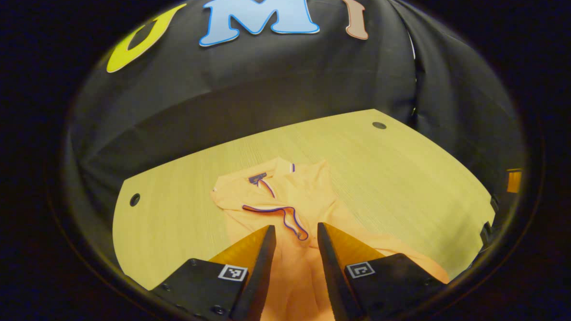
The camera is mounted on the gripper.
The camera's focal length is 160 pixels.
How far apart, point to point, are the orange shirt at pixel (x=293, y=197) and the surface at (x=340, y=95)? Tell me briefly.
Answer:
Estimated: 0.430 m.
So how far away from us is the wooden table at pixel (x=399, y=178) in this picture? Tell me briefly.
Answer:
Depth: 0.267 m.
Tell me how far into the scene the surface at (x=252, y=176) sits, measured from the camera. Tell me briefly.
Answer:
Looks like 0.330 m.
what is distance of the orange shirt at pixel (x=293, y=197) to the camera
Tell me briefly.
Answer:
0.271 m, roughly.
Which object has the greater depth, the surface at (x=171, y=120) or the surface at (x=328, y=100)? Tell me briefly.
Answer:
It would be the surface at (x=328, y=100).
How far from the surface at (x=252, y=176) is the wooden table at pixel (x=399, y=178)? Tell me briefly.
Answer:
Somewhere around 0.327 m.
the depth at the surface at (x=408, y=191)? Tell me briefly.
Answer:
Estimated at 0.235 m.
